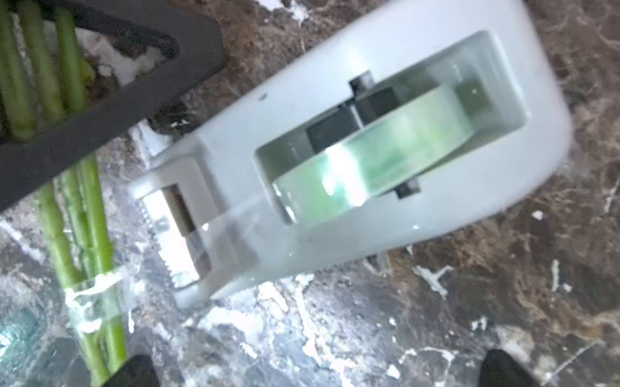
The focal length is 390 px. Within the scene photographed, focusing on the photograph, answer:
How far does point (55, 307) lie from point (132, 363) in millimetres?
102

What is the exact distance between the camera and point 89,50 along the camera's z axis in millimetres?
150

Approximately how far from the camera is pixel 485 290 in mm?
144

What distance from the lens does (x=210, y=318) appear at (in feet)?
0.527

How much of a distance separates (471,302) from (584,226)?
0.150ft

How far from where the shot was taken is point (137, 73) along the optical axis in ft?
0.488

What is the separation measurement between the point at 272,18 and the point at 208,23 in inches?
1.09

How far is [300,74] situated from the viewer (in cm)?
10.1

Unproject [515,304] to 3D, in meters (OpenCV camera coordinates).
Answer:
(0.073, 0.036, 0.143)

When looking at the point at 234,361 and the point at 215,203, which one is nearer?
the point at 215,203

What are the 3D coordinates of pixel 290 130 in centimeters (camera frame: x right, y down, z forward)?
(-0.5, -1.6, 10.6)

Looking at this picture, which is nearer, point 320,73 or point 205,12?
point 320,73

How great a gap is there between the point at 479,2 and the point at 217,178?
84mm

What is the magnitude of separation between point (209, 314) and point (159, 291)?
22mm

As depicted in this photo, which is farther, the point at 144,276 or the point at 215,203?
the point at 144,276

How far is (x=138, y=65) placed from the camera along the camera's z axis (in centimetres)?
14.8

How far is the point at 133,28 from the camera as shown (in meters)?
0.110

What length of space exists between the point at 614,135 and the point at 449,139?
0.084 m

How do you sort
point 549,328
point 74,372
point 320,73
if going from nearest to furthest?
1. point 320,73
2. point 549,328
3. point 74,372

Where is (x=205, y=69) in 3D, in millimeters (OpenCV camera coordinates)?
(-32, -37, 121)

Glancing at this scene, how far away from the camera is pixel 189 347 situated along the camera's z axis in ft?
0.539

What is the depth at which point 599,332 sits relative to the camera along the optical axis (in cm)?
14.1

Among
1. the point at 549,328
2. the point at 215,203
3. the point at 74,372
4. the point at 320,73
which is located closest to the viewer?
the point at 320,73
